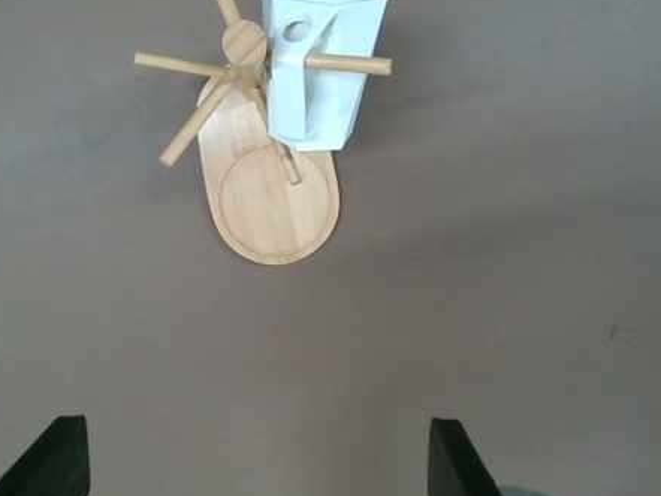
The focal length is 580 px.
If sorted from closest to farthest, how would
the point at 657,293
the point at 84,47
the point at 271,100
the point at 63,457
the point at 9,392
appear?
the point at 63,457
the point at 271,100
the point at 84,47
the point at 9,392
the point at 657,293

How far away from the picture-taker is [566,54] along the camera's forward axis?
63.3 centimetres

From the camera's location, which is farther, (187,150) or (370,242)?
(370,242)

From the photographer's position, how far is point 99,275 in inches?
24.24

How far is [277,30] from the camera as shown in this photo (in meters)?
0.339

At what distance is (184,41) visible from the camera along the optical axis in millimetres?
584

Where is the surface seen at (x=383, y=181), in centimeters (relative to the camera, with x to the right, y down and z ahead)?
(5.7, -7.3, 63.4)

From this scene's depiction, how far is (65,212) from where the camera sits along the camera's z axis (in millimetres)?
600

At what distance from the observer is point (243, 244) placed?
62.1 centimetres

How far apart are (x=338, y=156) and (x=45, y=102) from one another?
31.1cm

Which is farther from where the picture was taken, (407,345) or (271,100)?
(407,345)

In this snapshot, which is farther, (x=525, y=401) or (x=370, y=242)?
(x=525, y=401)

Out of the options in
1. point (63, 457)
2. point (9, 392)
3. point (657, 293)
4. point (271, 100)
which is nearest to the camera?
point (63, 457)

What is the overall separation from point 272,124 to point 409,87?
28.0 cm

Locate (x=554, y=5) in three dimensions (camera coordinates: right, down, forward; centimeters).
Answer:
(23.7, -25.9, 62.2)

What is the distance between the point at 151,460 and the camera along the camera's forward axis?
661 millimetres

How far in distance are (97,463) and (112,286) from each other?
0.696 feet

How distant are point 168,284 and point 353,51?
366mm

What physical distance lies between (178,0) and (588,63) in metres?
0.441

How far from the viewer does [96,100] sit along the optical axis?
1.914ft

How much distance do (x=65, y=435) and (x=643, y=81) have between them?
0.692 metres

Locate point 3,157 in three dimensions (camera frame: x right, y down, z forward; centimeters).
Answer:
(-34.2, -9.5, 58.2)

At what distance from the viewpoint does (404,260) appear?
65.2cm
